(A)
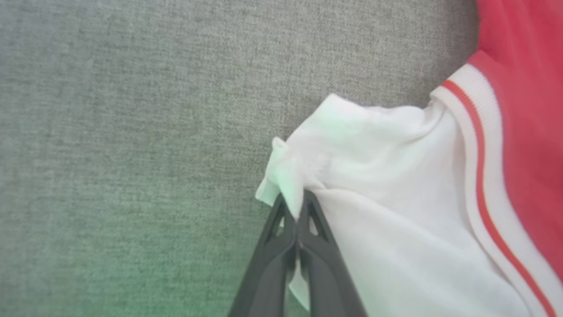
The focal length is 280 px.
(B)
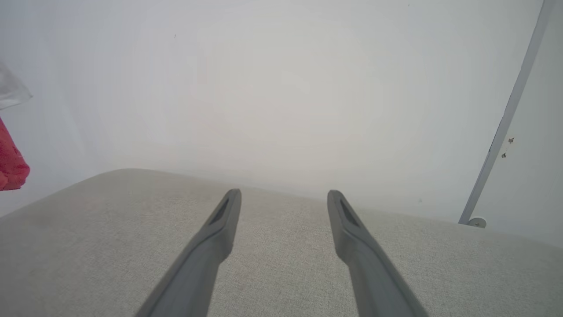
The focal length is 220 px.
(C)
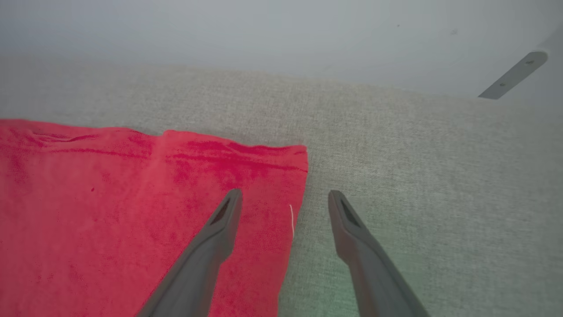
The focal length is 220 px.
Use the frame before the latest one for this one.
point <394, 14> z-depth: 41.6 centimetres
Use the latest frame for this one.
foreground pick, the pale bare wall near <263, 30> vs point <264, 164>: point <264, 164>
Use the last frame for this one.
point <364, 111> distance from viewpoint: 19.6 centimetres
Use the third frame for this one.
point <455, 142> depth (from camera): 18.5 centimetres
